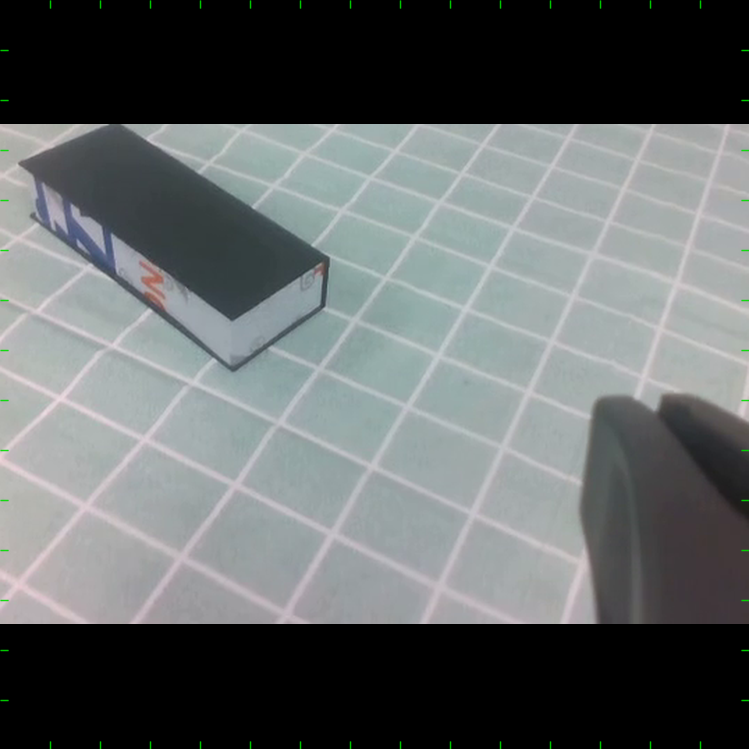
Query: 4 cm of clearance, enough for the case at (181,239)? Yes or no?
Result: No
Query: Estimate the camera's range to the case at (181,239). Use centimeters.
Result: 42.8
